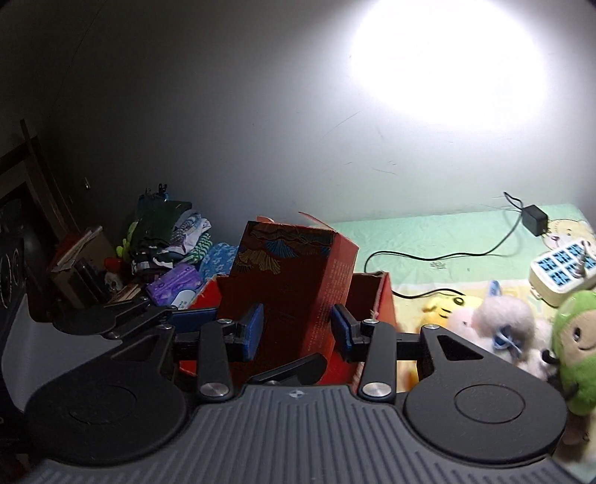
Q1. Range to point (x=310, y=271) in millimeters?
A1. approximately 136 millimeters

Q2. Any purple pack in view? Write 1 for yes and 0 for no.
A2. 1

Q3. Give me the range from the camera to point (x=322, y=107). Use millimeters.
A3. approximately 621 millimeters

Q4. What depth would a depth sensor at the camera report for the tall dark-red box seen at (x=294, y=283) in millimeters?
A4. approximately 140 millimeters

